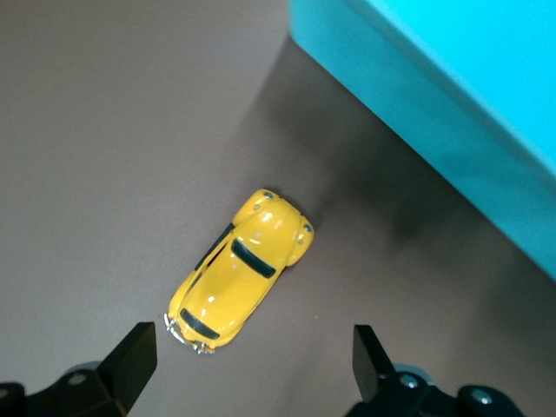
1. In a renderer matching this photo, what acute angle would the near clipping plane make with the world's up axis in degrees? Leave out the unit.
87
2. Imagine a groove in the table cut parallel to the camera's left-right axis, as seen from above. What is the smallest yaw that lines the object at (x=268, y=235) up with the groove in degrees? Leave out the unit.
49
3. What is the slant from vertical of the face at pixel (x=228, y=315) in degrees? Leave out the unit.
79
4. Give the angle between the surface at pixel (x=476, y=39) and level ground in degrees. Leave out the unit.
0
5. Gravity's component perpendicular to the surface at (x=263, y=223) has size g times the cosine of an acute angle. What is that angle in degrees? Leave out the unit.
14
